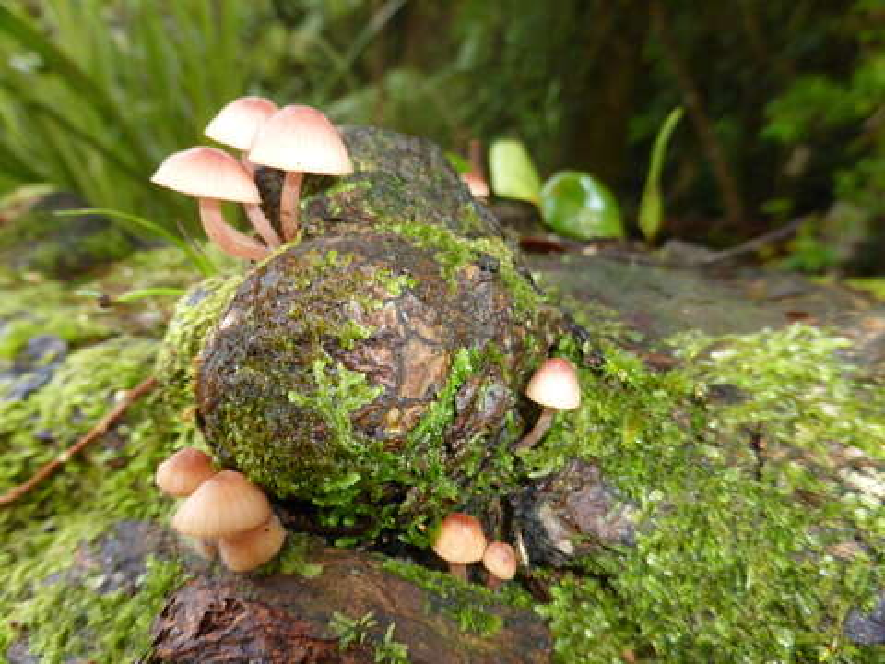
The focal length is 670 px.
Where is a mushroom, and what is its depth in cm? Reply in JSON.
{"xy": [240, 139], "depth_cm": 14.1}
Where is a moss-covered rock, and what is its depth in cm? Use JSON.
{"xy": [375, 373], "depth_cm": 11.3}
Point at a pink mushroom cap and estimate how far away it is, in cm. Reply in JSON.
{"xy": [207, 176], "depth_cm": 13.0}
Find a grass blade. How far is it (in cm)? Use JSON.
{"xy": [653, 179], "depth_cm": 24.3}
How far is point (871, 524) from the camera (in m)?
0.119
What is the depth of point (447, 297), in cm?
12.0
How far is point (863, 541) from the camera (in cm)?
11.7
